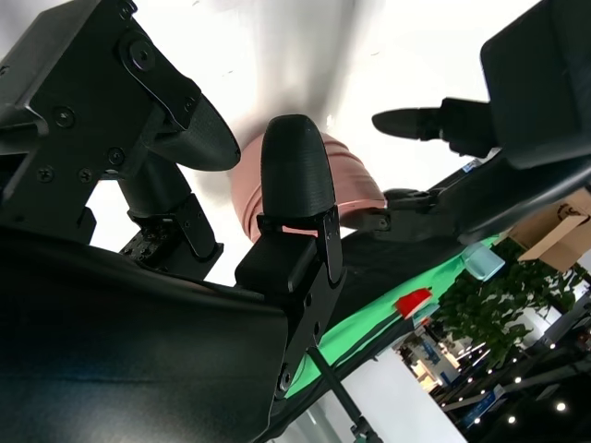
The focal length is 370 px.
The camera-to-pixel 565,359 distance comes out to 4.28 m.
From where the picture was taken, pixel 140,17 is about 0.20 m away.
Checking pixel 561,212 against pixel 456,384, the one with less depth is pixel 561,212.
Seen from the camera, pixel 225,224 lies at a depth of 0.40 m.
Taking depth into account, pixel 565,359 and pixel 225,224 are 5.32 m apart.
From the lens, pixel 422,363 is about 4.66 m away.
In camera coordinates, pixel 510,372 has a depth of 4.60 m.
